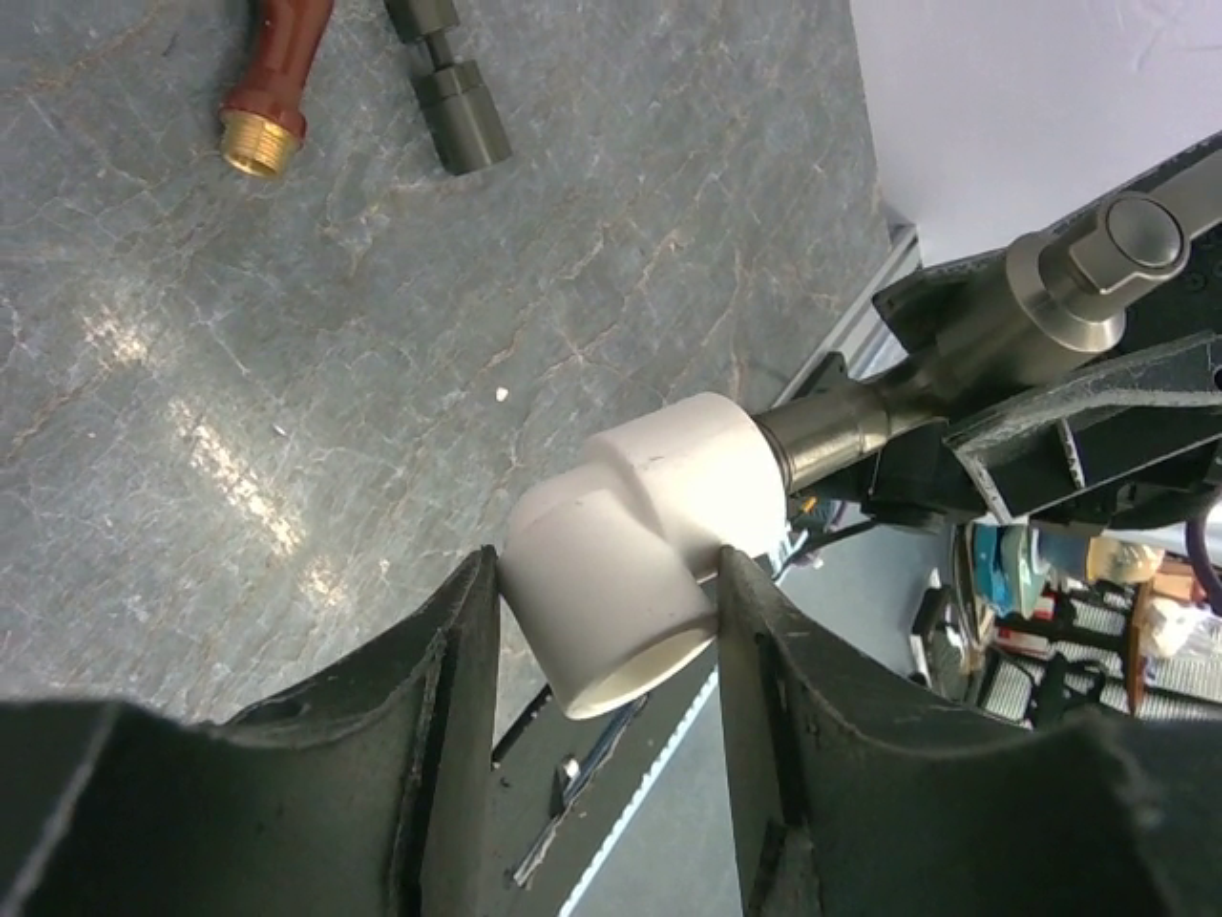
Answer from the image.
Reading the image line by line, starting at the top like a page of text, which of the white elbow fitting or the reddish-brown tap comes later?
Options: the reddish-brown tap | the white elbow fitting
the white elbow fitting
If a strip of tape covers one side edge of the picture far enough to hide the white elbow fitting but not the reddish-brown tap, which edge is it on: left or right?
Options: left | right
right
Does the white elbow fitting fail to be nearer the lens than the reddish-brown tap?
Options: no | yes
no
After rotating the photo 90 degrees clockwise, is the white elbow fitting higher or lower than the reddish-brown tap?
Options: higher | lower
lower
Trimming the picture strip by strip from its bottom, does the white elbow fitting survive longer than the reddish-brown tap?
Options: yes | no
no
Would the camera flash's light be weaker by the time it reached the white elbow fitting than at the reddish-brown tap?
Options: yes | no
no
